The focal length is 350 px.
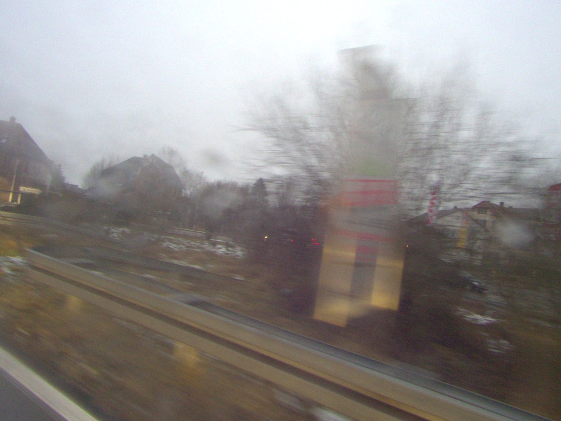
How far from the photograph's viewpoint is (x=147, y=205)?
2514 cm

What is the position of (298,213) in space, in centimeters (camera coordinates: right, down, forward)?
(36, 5, 691)

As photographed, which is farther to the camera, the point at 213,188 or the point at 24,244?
the point at 213,188

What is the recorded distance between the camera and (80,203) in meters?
15.2

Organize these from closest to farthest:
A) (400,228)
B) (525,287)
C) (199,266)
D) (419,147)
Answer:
(525,287) < (400,228) < (419,147) < (199,266)

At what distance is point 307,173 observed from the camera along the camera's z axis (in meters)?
7.11

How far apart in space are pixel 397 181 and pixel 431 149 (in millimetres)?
3504

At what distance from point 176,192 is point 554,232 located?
24295mm

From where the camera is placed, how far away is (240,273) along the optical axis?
10230mm

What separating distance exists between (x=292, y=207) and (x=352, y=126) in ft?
13.4

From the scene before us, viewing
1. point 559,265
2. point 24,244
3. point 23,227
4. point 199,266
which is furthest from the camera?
point 199,266

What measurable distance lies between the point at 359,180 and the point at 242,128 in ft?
16.5

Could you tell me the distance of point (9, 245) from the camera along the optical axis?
320 inches

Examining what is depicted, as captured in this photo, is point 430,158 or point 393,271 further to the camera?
point 430,158

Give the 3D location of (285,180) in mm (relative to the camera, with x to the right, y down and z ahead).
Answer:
(109, -592, 7142)

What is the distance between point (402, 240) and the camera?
353 centimetres

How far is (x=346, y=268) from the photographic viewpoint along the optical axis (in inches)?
114

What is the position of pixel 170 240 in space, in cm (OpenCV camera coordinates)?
(-665, 174, 2129)

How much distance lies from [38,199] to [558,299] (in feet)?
107

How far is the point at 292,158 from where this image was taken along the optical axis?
7111 mm

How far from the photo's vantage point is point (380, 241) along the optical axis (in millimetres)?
3556

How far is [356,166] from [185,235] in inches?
981

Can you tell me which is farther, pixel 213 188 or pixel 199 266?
pixel 213 188
